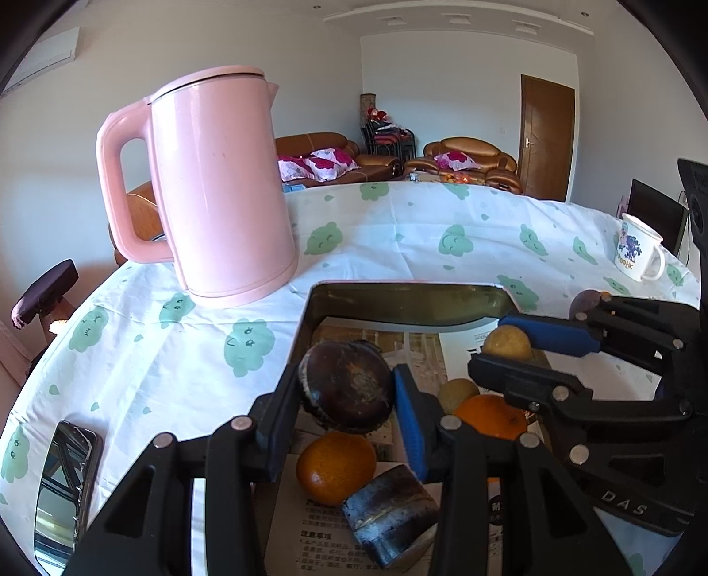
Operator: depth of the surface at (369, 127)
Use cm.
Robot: 345.6 centimeters.
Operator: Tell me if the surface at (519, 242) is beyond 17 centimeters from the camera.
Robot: Yes.
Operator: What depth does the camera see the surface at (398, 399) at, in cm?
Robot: 10.1 centimeters.
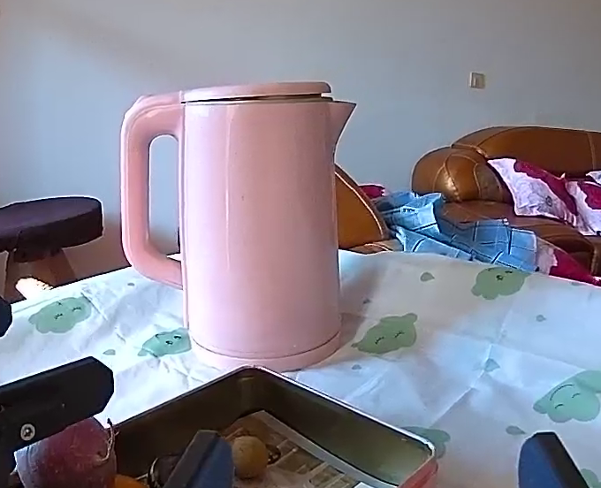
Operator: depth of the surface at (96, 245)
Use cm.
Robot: 238.3 centimeters.
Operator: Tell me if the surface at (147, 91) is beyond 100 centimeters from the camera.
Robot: Yes.
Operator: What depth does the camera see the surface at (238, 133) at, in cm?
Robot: 40.0 centimeters.
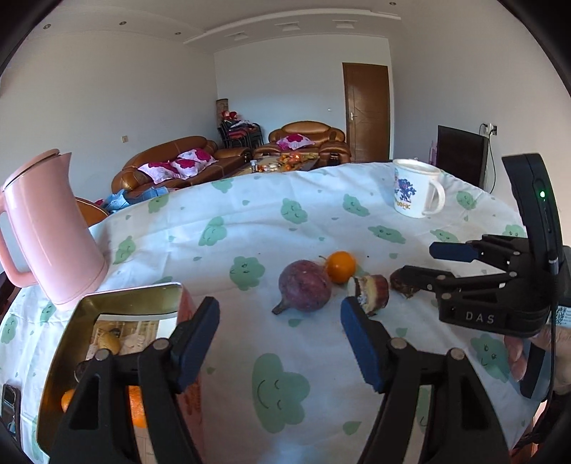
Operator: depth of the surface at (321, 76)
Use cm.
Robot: 315.7 centimeters.
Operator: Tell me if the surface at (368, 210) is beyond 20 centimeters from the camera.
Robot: Yes.
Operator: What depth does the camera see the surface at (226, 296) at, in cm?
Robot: 23.3 centimeters.
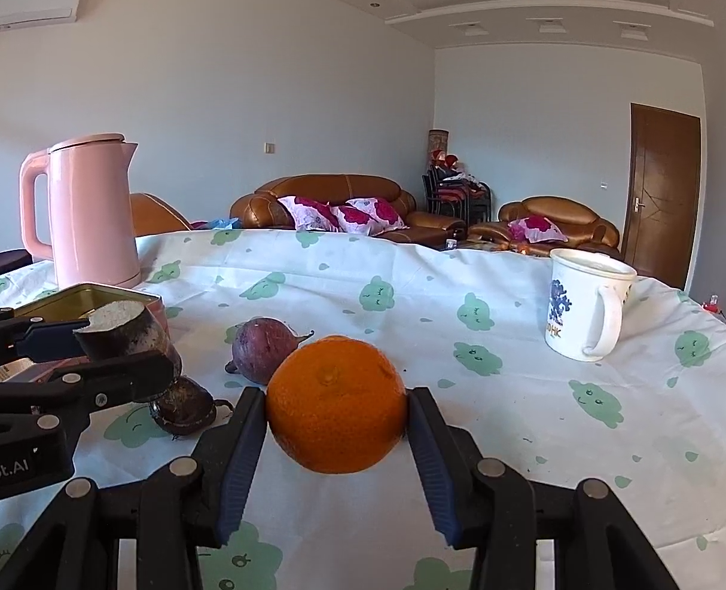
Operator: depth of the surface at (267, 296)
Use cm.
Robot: 44.5 centimeters.
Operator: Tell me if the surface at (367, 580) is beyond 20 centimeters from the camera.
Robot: No.
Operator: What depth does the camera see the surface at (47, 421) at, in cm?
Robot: 6.7 centimeters.
